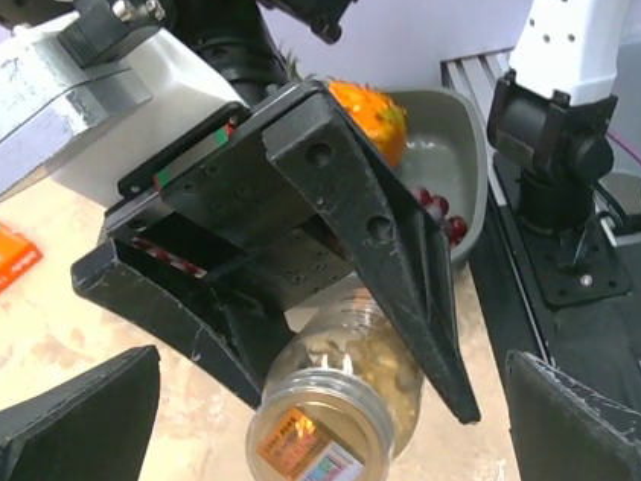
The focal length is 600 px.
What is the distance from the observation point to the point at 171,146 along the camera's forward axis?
18.8 centimetres

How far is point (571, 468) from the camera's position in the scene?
0.325ft

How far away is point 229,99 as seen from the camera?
7.23 inches

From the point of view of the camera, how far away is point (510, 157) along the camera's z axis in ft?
1.491

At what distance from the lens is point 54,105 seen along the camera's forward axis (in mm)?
136

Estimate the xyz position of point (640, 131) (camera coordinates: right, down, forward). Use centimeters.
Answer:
(32.4, -11.1, 58.2)

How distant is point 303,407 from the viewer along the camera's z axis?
156mm

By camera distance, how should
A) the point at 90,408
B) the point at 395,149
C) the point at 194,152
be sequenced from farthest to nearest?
the point at 395,149, the point at 194,152, the point at 90,408

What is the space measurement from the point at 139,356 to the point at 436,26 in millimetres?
661

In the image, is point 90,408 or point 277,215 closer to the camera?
point 90,408

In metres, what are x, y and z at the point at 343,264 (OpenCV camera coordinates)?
(0.010, 0.010, 0.245)

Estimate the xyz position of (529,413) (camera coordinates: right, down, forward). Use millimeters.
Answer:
(45, 37, 124)

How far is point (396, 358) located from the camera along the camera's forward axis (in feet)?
0.608

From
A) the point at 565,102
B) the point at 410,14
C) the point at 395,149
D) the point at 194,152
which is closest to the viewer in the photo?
the point at 194,152

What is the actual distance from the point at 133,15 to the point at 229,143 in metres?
0.048

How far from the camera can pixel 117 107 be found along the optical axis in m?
0.148

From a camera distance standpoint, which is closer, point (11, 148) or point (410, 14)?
point (11, 148)

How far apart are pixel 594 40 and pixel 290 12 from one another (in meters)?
0.238

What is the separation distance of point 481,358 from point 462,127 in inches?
9.63

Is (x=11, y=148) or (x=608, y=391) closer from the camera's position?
(x=11, y=148)

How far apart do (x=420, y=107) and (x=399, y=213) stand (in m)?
0.438

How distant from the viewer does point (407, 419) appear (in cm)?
17.9

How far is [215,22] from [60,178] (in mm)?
99
